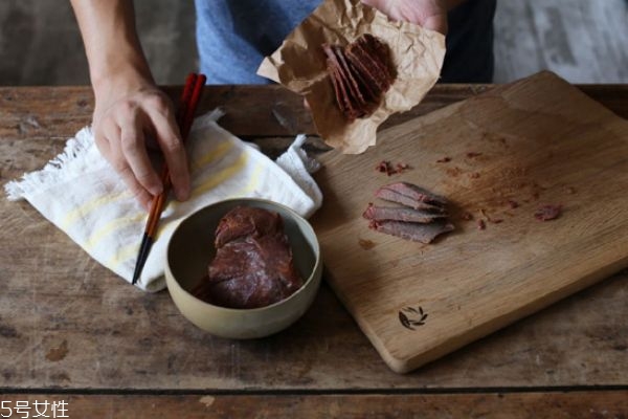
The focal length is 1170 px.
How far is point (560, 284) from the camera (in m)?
1.07
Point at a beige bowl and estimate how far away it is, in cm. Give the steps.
Position in the image: (203, 251)
Edges: (165, 266), (318, 281)
Size in the image = √((318 - 165)² + (281 - 266)²) = 154 px
Actual size ≈ 14.1 cm
Distance from the camera = focal length · actual size / size in the image = 1170 · 14.1 / 154 = 107.1 cm
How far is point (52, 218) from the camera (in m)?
1.15
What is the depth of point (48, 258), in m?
1.12
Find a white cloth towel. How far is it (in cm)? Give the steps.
Position in the image: (125, 220)
Edges: (8, 198), (316, 167)
Size in the image = √((316 - 8)² + (198 - 167)²) = 310 px
Actual size ≈ 31.1 cm
Distance from the camera = focal length · actual size / size in the image = 1170 · 31.1 / 310 = 117.4 cm
